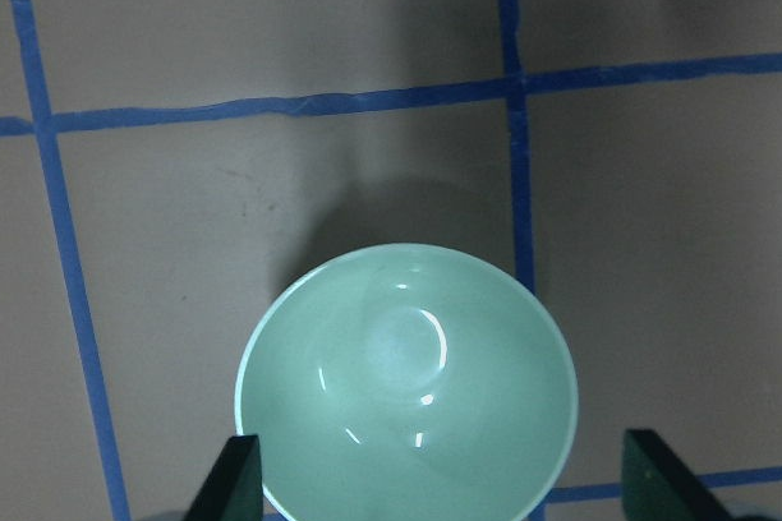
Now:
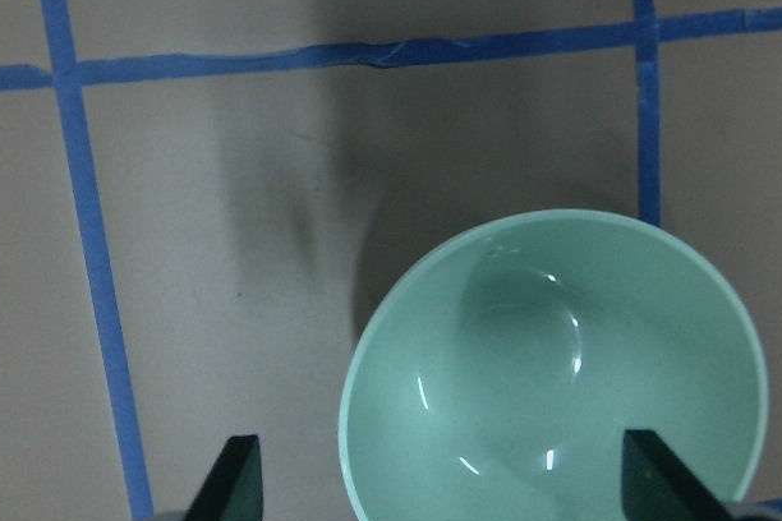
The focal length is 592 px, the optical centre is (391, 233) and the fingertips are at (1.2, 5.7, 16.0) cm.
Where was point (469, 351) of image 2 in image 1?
[359, 349]
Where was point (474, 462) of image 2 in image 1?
[362, 438]
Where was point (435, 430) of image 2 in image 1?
[332, 411]
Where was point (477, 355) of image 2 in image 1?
[366, 353]
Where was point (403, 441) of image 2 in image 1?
[306, 418]
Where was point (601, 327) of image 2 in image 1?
[462, 336]
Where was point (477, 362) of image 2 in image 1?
[366, 358]
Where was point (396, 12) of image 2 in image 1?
[305, 72]
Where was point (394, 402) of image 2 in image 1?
[298, 387]
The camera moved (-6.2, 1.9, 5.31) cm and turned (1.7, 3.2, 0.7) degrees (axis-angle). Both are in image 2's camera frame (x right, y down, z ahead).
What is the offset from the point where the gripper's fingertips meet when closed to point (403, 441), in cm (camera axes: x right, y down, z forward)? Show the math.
In image 1: (306, 418)
Lens distortion: small
Corrected for the turn = (306, 418) rotated by (-1.7, -3.2, -0.7) degrees = (273, 441)
Disparity in x = 273 - 403 = -130 px
Pixels from centre = 273 - 391 = -118 px
Depth = (focal length * move right - pixels from centre * move ahead) / disparity = (592 * (-6.2) - (-118) * 5.31) / (-130) = (-3670.4 - (-626.58)) / (-130) = -3043.82 / (-130) = 23.4 cm
Right of the camera = (x - centre x) * depth / focal length = (403 - 391) * 23.4 / 592 = 0.5 cm
Down from the camera = (y - centre y) * depth / focal length = (441 - 233) * 23.4 / 592 = 8.2 cm
From the fingertips = (right, down, depth) - fingertips = (0.5, 8.2, 23.4) - (1.2, 5.7, 16.0) = (-0.7, 2.5, 7.4) cm
If I closed now, would that point be between the fingertips? no
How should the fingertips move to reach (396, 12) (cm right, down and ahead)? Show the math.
In image 1: (305, 72)
Lens distortion: small
Corrected for the turn = (305, 72) rotated by (-1.7, -3.2, -0.7) degrees = (270, 91)
Disparity in x = 270 - 396 = -126 px
Pixels from centre = 270 - 391 = -121 px
Depth = (focal length * move right - pixels from centre * move ahead) / disparity = (592 * (-6.2) - (-121) * 5.31) / (-126) = (-3670.4 - (-642.51)) / (-126) = -3027.89 / (-126) = 24.0 cm
Right of the camera = (x - centre x) * depth / focal length = (396 - 391) * 24.0 / 592 = 0.2 cm
Down from the camera = (y - centre y) * depth / focal length = (12 - 233) * 24.0 / 592 = -9.0 cm
From the fingertips = (right, down, depth) - fingertips = (0.2, -9.0, 24.0) - (1.2, 5.7, 16.0) = (-1.0, -14.7, 8.0) cm
If I closed now, would that point be between the fingertips? no
